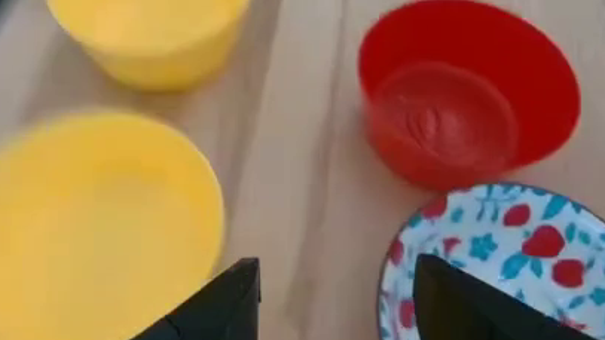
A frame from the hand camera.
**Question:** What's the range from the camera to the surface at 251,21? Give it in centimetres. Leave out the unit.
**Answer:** 33.3

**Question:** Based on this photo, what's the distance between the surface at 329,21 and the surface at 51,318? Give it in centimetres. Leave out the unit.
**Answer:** 25.0

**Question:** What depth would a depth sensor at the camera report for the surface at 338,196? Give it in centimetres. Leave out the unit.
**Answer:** 26.9

